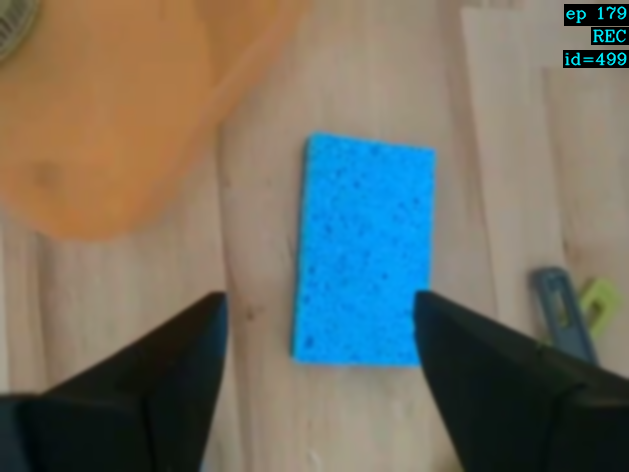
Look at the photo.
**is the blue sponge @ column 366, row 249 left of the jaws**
no

